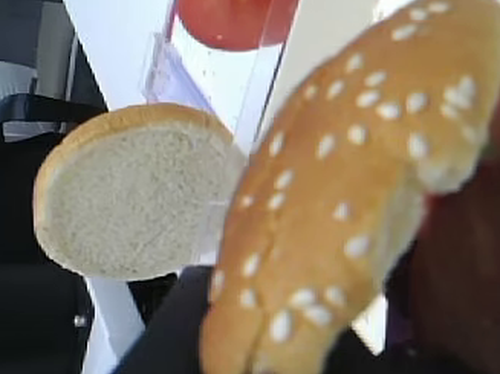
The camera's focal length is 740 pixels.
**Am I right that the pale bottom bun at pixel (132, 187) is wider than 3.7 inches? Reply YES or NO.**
NO

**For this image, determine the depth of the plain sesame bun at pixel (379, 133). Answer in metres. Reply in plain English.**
The z-distance from the camera to the plain sesame bun at pixel (379, 133) is 0.079 metres.

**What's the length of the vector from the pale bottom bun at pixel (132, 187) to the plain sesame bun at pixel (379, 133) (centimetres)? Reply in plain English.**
The actual distance between the pale bottom bun at pixel (132, 187) and the plain sesame bun at pixel (379, 133) is close to 21.9 centimetres.

